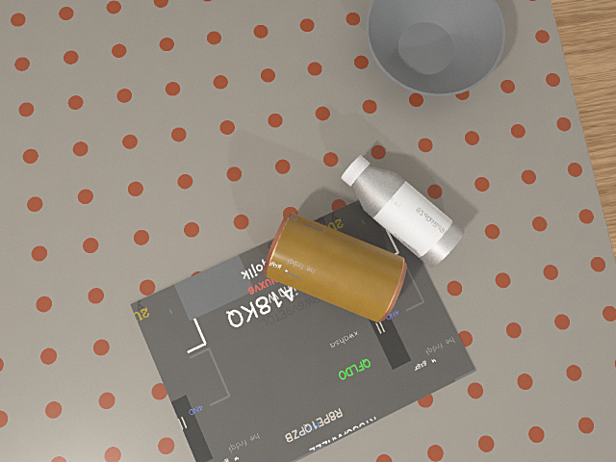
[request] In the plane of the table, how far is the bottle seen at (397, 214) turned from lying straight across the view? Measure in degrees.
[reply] 41
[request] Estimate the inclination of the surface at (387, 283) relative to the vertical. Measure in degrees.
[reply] 88
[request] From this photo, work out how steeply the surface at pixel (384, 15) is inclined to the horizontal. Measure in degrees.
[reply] 45
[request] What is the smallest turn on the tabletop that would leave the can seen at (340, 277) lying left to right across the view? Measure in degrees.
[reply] 22
